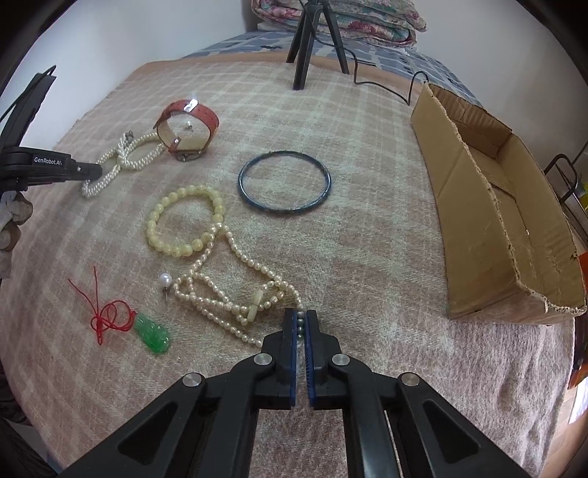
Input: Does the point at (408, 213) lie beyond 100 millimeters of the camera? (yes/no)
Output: yes
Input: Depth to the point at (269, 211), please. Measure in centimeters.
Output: 15.3
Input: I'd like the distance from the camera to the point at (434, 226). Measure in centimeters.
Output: 15.5
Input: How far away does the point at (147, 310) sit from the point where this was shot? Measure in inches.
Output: 4.7
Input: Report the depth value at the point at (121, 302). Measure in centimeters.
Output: 11.9
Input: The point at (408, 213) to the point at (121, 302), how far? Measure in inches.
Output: 8.7
